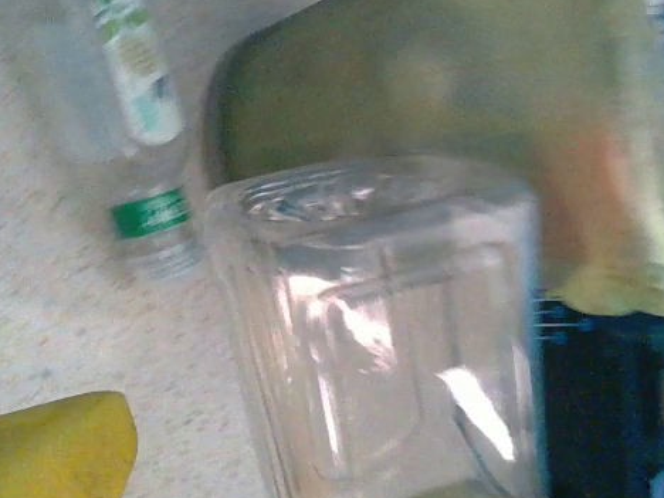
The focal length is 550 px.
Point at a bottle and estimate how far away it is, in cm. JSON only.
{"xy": [92, 65], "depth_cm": 26.5}
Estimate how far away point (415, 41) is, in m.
0.292
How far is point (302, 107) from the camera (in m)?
0.335
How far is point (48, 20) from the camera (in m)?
0.300
